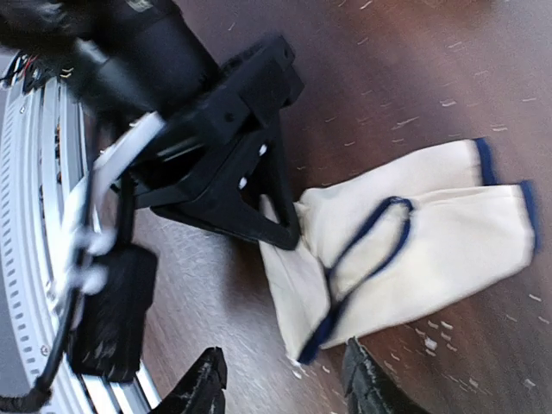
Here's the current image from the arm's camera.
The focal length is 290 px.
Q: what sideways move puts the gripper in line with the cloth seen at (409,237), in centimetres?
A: 7.5 cm to the right
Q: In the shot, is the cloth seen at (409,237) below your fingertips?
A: no
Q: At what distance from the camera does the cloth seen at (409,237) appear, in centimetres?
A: 16.2 cm
